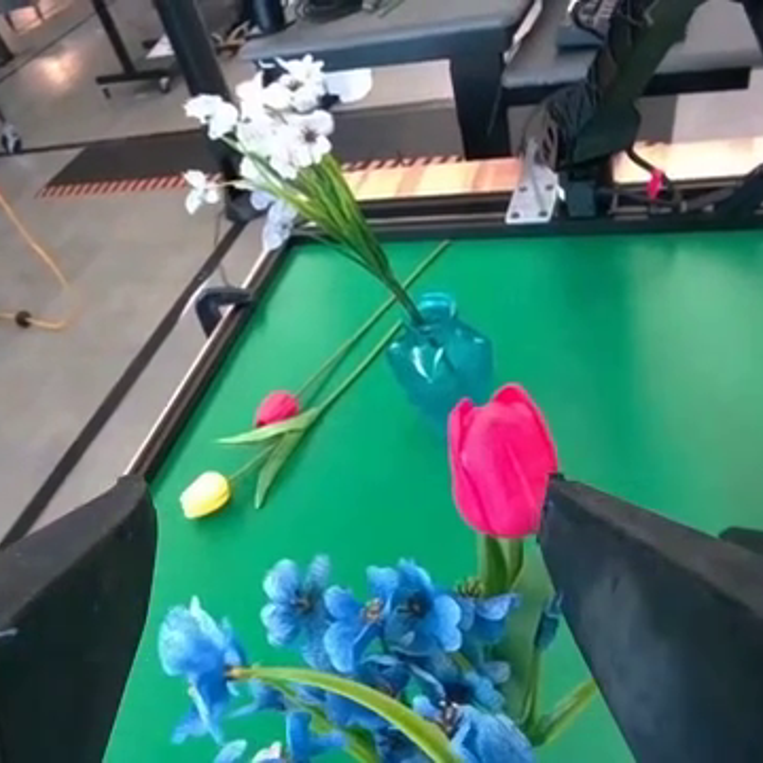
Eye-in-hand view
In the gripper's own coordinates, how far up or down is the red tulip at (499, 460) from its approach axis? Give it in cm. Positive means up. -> -3.2
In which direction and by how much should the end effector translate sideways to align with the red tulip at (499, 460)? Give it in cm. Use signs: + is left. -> -4.9
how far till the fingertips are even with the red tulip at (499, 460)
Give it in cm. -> 8.2
